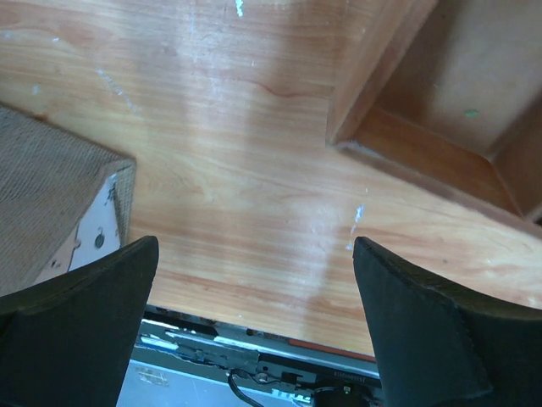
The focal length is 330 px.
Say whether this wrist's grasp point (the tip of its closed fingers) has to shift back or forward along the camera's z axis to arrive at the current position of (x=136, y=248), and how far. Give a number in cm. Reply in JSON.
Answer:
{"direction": "back", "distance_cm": 2.0}

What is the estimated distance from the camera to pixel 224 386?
43.5cm

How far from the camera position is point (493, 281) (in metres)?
0.226

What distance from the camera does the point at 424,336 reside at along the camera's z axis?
83 mm

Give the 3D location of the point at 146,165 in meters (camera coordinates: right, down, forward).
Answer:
(-0.081, -0.024, 0.219)

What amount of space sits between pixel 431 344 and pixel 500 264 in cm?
17.8

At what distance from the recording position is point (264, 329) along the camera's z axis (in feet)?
1.088

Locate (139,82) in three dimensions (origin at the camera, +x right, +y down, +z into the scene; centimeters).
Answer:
(-7.2, -6.6, 18.1)

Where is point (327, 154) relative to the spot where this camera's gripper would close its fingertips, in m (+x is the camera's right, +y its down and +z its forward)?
(0.040, -0.046, 0.038)

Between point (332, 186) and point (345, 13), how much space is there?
0.308 ft

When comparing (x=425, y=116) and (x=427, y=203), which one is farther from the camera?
(x=427, y=203)

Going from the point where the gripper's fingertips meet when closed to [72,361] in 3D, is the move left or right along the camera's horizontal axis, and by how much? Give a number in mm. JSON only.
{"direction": "left", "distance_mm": 46}

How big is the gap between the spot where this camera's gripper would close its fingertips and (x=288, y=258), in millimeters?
108

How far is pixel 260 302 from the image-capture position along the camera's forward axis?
300 mm

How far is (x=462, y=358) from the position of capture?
66 millimetres

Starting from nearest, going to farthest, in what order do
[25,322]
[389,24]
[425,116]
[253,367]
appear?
[25,322] < [389,24] < [425,116] < [253,367]

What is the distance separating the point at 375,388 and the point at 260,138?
0.315 metres

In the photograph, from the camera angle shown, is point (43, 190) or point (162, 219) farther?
point (162, 219)

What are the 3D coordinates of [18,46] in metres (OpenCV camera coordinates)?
(-0.139, -0.086, 0.181)

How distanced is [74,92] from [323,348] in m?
0.313

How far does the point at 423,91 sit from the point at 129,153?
17.7 cm

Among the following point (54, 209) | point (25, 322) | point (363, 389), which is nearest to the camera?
point (25, 322)

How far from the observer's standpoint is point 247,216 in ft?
0.761

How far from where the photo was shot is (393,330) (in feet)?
0.338

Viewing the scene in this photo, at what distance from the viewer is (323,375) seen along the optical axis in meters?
0.359

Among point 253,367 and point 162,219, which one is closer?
point 162,219

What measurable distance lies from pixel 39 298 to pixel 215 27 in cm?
13.3
